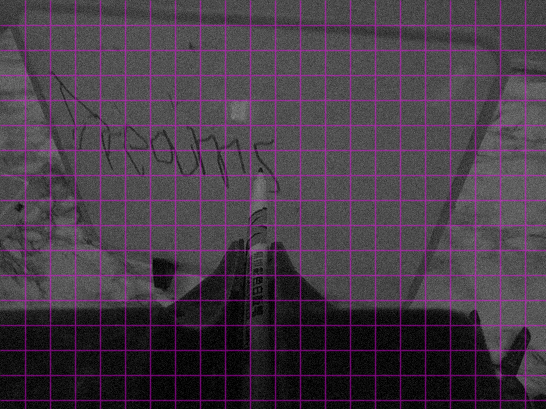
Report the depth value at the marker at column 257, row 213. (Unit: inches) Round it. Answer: 6 inches.
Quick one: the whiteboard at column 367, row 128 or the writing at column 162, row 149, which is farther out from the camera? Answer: The writing.
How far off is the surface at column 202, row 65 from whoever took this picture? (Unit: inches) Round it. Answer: 8 inches.
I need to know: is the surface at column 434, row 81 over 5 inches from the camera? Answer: Yes.
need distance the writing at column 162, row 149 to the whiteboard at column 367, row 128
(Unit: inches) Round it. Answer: 6 inches.
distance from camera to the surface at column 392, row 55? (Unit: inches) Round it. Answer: 6 inches.
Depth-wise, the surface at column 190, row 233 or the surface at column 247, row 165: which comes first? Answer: The surface at column 247, row 165.
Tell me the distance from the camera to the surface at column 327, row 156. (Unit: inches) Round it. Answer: 8 inches.
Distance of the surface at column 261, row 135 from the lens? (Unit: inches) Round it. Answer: 8 inches.
